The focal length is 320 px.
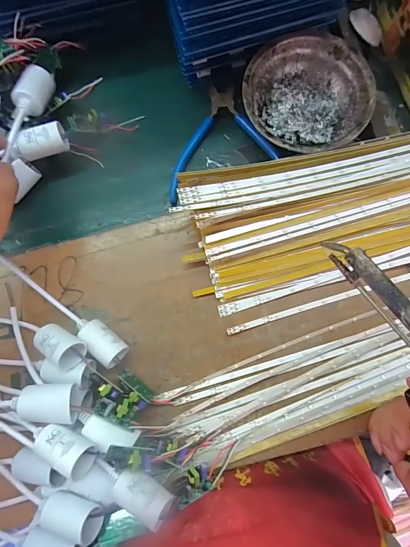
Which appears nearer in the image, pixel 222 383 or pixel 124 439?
pixel 124 439

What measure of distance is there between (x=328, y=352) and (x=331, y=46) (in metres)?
0.310

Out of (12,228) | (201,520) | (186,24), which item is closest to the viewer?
(201,520)

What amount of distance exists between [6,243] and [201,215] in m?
0.226

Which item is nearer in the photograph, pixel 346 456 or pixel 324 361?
pixel 324 361

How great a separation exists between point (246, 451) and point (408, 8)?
44.6 cm

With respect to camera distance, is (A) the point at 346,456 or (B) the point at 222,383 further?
(A) the point at 346,456

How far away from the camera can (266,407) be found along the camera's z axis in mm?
312

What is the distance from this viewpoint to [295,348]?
31.6 cm

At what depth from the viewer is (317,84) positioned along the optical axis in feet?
1.154

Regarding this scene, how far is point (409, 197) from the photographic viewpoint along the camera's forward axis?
0.297m

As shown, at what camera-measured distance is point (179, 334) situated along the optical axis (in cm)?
32.5

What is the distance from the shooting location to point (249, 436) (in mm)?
298

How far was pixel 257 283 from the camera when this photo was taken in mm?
320

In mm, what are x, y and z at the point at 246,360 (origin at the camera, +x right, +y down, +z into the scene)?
(41, 86, 313)

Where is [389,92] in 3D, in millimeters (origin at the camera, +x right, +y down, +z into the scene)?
(204, -201, 351)

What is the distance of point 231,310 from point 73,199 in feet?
0.692

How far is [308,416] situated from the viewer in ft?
0.982

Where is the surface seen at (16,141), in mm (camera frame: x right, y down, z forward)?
(-180, -126, 302)

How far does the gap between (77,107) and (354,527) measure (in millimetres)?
518

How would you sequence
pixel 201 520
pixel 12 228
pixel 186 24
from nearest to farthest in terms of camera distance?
pixel 201 520
pixel 186 24
pixel 12 228

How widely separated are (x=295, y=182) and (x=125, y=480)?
0.289m

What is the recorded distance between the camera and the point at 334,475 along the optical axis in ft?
1.070
